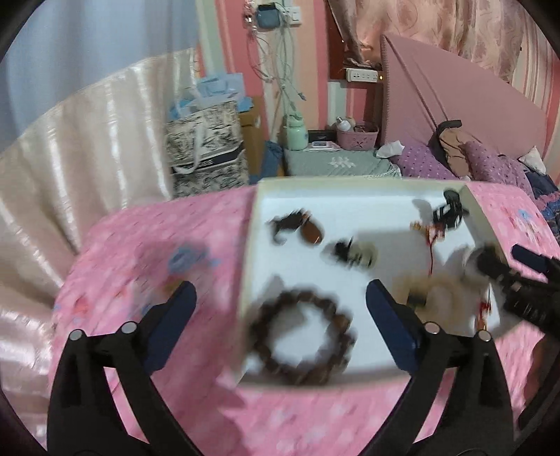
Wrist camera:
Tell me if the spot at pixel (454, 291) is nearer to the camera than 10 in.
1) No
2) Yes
2)
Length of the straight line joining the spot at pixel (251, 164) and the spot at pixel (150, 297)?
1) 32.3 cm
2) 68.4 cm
2)
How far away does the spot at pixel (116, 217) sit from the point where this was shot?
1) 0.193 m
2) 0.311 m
2)
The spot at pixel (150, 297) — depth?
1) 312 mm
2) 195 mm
2)
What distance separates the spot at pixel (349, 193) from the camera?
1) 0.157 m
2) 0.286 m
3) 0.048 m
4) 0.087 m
2)
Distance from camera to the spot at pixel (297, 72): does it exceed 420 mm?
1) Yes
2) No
1)
